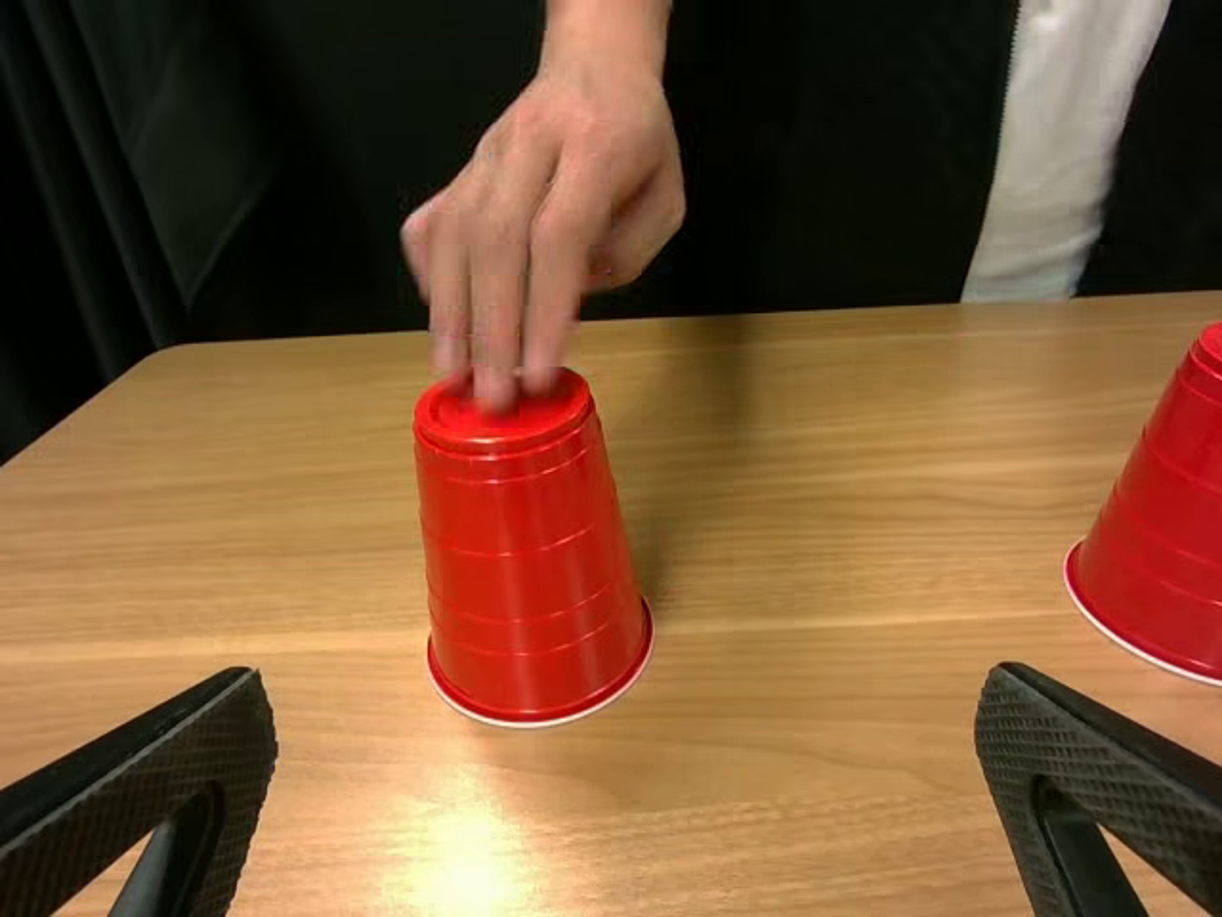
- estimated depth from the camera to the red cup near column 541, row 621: 263 mm
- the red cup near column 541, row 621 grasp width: 72 mm
